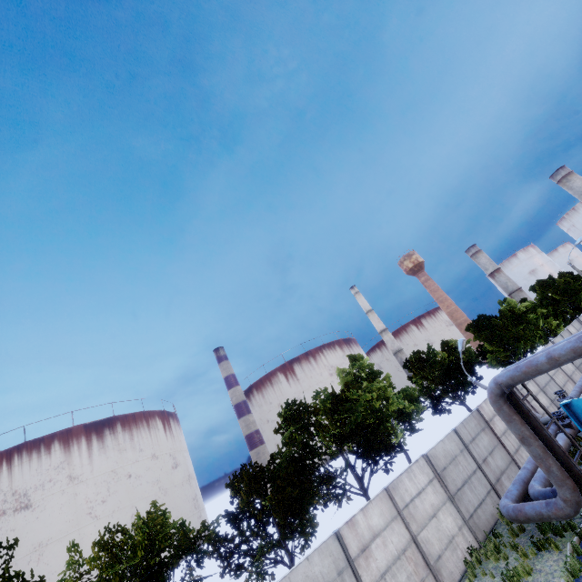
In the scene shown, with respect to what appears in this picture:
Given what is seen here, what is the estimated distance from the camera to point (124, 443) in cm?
6191

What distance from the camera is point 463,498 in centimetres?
1301

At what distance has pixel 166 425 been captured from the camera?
7425 centimetres

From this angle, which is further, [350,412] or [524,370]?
[350,412]

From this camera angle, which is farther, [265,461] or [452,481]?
[265,461]

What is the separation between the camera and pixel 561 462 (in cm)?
1009

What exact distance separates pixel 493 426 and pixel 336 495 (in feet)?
32.6

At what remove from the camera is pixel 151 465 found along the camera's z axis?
63.5 metres

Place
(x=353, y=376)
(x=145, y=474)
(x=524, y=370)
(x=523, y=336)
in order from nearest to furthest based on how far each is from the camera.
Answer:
(x=524, y=370) < (x=353, y=376) < (x=523, y=336) < (x=145, y=474)

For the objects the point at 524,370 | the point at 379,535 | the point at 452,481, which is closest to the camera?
the point at 524,370

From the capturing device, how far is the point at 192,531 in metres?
13.7

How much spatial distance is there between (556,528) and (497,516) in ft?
10.2

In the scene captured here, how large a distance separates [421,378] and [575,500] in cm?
1707

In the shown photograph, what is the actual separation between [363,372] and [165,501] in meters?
62.5

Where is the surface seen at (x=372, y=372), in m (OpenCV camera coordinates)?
(6.33, 6.33, 22.62)

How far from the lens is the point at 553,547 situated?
980 centimetres

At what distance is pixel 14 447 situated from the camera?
53219mm

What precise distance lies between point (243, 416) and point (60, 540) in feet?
120

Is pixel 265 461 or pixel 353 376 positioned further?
pixel 265 461

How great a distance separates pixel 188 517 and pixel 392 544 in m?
72.1

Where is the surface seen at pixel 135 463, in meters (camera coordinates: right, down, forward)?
(-32.65, 36.29, 61.28)

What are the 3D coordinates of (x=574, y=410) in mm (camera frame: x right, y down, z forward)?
(12396, 5233, 12734)

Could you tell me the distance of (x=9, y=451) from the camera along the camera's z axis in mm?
52812
